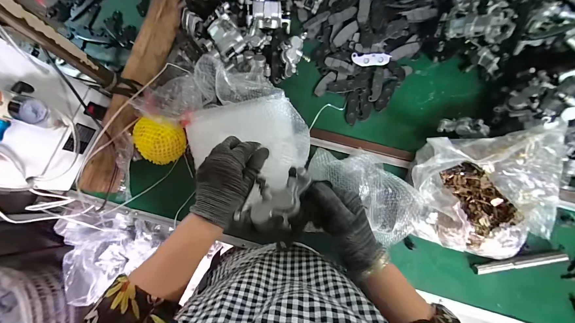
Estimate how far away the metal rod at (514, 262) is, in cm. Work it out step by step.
Endpoints: (474, 269), (567, 255)
Physical size ≈ 19.5 cm
Apparent size = sqrt((567 - 474)^2 + (269 - 255)^2) = 94 px
Focal length ≈ 240 px
Depth = focal length * physical size / apparent size = 240 * 19.5 / 94 = 49.8 cm
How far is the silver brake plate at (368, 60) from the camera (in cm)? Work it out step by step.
Endpoints: (351, 59), (390, 59)
Physical size ≈ 9.5 cm
Apparent size = 390 - 351 = 39 px
Depth = focal length * physical size / apparent size = 240 * 9.5 / 39 = 58.5 cm
